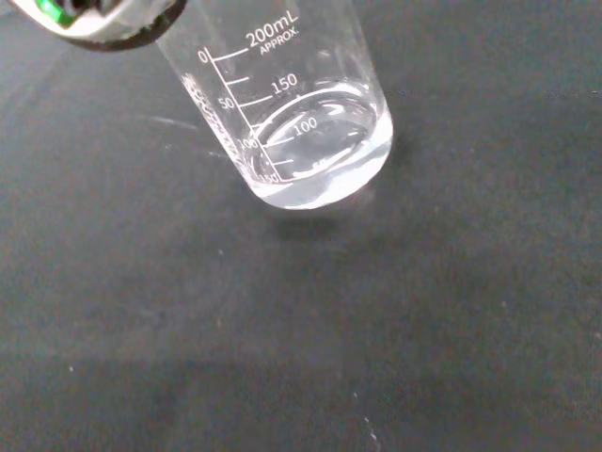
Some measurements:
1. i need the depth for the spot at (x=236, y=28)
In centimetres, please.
17.1 centimetres.
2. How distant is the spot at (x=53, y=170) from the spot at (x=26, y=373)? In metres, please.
0.136 metres.
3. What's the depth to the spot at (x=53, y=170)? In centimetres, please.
32.2 centimetres.
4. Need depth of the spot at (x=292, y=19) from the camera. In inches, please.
6.9 inches.
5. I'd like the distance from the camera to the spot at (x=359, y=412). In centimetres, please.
16.1 centimetres.
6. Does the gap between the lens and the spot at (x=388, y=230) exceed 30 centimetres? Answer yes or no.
No.
